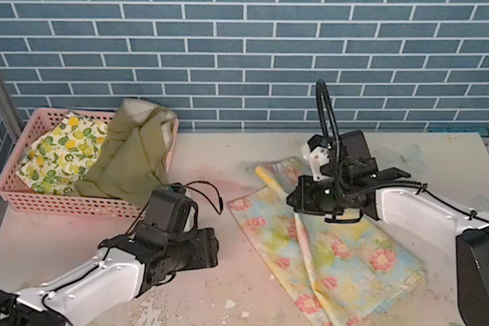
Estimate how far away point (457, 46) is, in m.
1.099
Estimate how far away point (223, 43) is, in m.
1.085
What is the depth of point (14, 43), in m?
1.084
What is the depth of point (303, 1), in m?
1.008
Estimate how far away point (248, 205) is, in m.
1.098
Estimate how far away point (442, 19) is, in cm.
104.3
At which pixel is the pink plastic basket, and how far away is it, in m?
(93, 162), 1.147 m
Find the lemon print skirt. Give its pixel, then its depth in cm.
(49, 154), 114.7 cm
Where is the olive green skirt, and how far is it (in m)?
(132, 162), 1.075 m
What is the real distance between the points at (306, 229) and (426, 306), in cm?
26.6
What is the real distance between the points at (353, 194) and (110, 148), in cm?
60.2
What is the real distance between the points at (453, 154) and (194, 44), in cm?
67.3
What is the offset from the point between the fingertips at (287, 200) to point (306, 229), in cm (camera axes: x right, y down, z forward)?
3.9, 5.8, 0.6
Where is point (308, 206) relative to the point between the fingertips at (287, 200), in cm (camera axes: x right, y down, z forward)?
2.7, 0.5, -10.2
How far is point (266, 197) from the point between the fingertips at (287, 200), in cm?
11.4
